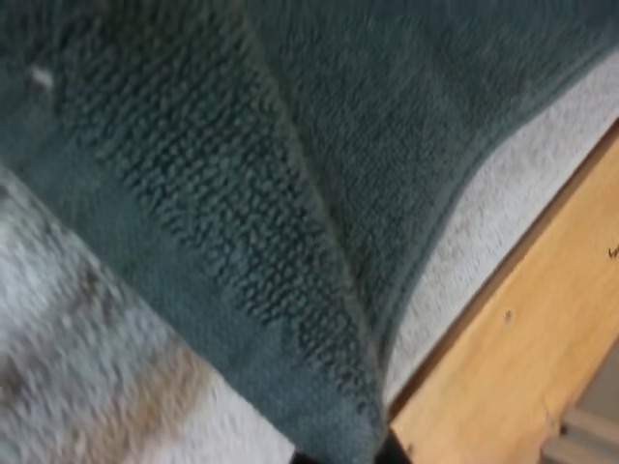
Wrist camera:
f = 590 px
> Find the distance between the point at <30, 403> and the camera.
Looks like 140 mm.
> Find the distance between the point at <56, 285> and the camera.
Looks like 103 mm.
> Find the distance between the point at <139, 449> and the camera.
Looks like 163 mm.
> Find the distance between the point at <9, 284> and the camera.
Looks like 99 mm.
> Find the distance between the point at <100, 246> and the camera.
Looks like 105 mm.
